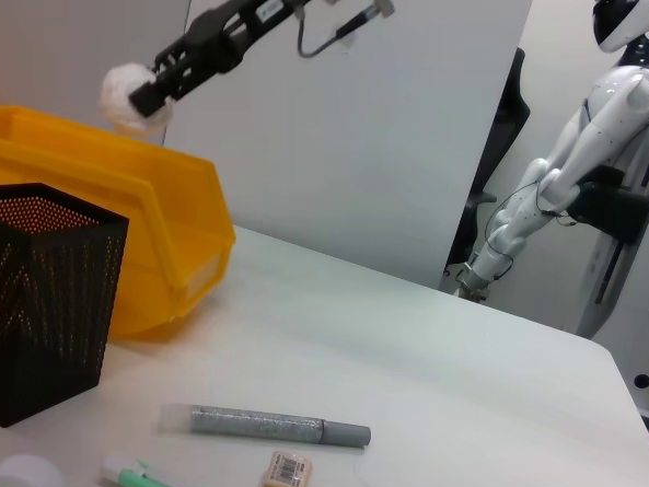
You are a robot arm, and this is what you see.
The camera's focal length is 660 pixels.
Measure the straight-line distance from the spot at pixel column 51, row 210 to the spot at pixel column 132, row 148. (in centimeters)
roughly 17 centimeters
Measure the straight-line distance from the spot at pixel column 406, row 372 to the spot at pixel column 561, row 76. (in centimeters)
roughly 217 centimeters
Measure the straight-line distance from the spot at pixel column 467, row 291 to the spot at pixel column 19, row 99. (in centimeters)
roughly 158 centimeters
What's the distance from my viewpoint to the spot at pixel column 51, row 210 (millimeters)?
roughly 404 millimeters
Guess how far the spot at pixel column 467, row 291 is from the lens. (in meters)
roughly 1.99 meters
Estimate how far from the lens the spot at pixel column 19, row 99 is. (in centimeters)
roughly 59 centimeters
